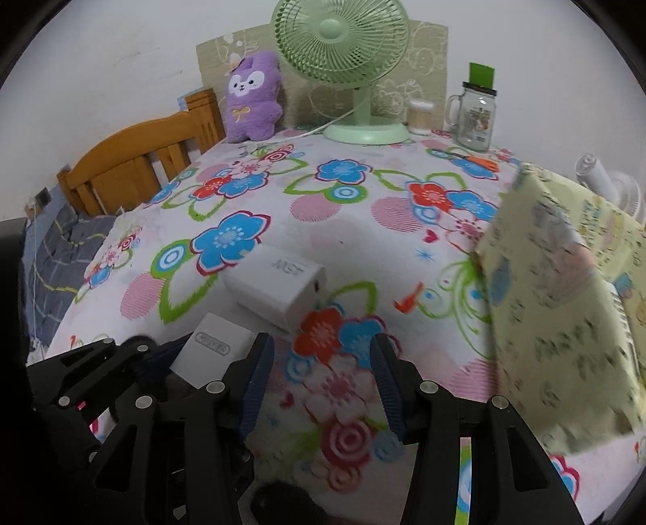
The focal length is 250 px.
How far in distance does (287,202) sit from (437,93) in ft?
1.57

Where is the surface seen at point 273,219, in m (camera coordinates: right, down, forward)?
(-0.048, -0.059, 0.246)

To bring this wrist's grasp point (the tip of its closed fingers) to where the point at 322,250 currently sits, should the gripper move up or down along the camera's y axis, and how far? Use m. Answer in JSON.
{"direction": "up", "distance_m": 0.058}

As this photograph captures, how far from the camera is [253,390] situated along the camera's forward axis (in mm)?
84

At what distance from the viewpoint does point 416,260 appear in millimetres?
193

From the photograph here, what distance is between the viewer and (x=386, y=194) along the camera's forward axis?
0.26 m

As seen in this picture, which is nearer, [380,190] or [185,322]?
[185,322]

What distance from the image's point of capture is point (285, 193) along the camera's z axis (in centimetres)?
28.2

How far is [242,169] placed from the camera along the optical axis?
0.35 metres

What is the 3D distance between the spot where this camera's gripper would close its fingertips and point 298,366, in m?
0.03

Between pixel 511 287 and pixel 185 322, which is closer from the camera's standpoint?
pixel 511 287

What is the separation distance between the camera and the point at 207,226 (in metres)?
0.25

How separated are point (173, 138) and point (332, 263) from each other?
2.128 feet

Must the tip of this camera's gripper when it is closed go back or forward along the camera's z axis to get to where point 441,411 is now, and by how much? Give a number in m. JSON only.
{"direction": "back", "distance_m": 0.070}

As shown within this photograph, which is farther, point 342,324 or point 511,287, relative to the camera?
point 342,324

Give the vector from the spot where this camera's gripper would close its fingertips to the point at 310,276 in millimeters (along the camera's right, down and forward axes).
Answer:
(-8, -37, 27)

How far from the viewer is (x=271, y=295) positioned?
14.9cm

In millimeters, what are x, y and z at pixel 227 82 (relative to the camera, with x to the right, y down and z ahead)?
(-230, -475, 441)

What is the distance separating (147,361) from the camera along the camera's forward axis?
0.11 meters

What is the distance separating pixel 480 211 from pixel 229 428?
0.30m

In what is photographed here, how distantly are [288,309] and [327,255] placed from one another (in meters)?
0.08

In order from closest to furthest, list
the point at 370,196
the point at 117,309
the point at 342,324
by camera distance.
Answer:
the point at 342,324 < the point at 117,309 < the point at 370,196

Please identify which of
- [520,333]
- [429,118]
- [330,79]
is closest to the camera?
[520,333]

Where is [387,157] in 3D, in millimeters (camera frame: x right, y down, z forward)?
(102, -182, 340)

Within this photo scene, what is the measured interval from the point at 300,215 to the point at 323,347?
14.5cm

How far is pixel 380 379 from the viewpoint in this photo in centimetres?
9.4

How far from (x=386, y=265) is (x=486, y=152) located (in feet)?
1.38
